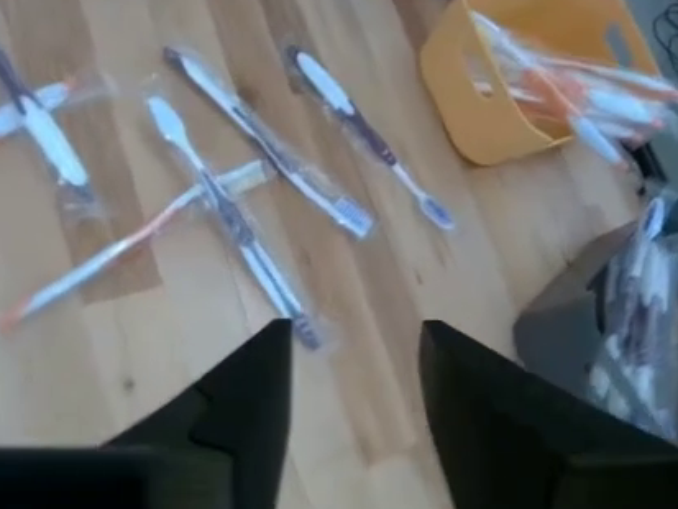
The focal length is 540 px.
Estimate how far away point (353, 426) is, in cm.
34.0
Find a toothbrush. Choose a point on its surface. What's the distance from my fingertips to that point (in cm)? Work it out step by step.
Where the fingertips would meet: at (359, 339), depth ~ 10.9 cm
Toothbrush: at (327, 89), depth ~ 40.0 cm
Ahead = object depth - fingertip depth = 40.0 - 10.9 = 29.1 cm
Right of the fingertips ~ 0.4 cm
Down from the fingertips ~ -13.8 cm
Straight-line distance = sqrt(ahead**2 + right**2 + down**2) = sqrt(29.1**2 + 0.4**2 + (-13.8)**2) = 32.2 cm
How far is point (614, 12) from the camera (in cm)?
48.2
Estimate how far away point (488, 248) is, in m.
0.431
